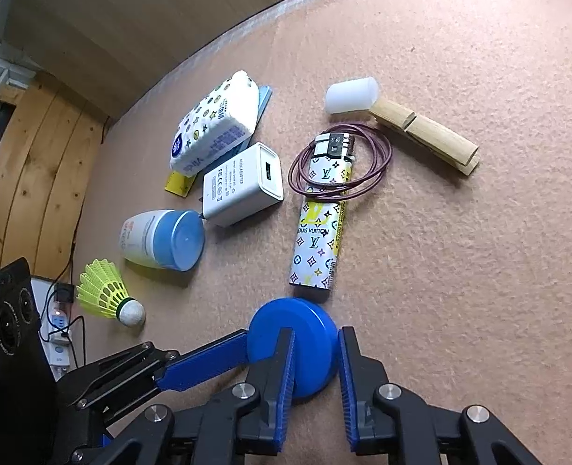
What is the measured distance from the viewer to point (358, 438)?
0.058 meters

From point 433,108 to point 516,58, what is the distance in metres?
0.066

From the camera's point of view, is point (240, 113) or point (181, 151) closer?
point (240, 113)

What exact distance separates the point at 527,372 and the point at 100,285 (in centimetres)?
32.2

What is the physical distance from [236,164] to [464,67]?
0.145 m

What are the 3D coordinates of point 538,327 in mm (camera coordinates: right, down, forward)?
(97, 35, 75)

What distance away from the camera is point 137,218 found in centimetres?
23.9

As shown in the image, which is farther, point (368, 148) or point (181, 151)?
point (181, 151)

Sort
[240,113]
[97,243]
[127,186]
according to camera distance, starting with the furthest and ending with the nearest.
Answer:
[97,243] → [127,186] → [240,113]

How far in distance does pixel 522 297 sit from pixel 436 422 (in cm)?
6.3

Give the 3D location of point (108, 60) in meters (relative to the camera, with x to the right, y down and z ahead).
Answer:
(-0.321, -0.311, 0.371)

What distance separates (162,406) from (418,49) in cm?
21.3

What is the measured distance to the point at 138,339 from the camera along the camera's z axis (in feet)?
0.807

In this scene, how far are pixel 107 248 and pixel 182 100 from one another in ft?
0.734

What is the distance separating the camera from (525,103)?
9.5 cm

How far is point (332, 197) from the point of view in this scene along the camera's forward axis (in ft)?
0.439

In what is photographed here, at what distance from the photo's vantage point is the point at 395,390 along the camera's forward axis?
7.1cm

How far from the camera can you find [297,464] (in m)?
0.119

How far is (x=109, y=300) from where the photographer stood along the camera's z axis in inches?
9.18

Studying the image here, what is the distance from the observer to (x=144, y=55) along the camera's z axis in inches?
14.35

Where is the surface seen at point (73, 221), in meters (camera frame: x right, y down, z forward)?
(-0.489, -0.039, 0.528)

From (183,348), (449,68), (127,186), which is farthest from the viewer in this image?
(127,186)

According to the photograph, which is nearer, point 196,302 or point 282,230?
point 282,230
